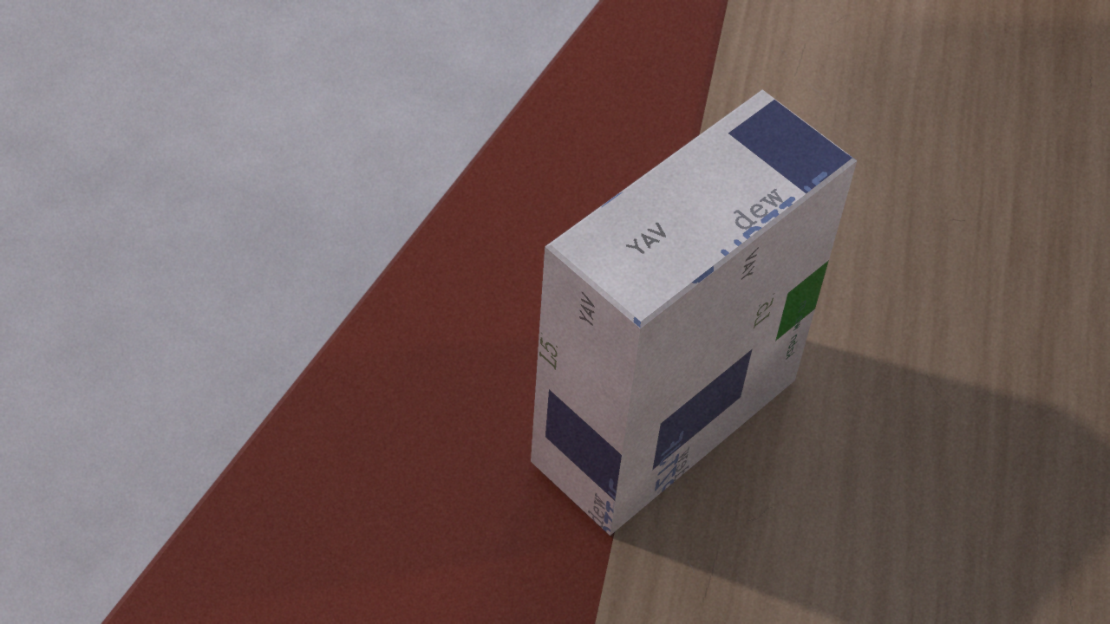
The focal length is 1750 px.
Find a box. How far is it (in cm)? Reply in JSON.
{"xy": [682, 307], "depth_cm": 34.7}
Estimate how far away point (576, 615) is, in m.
0.395
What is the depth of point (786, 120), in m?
0.370
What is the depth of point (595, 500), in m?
0.400
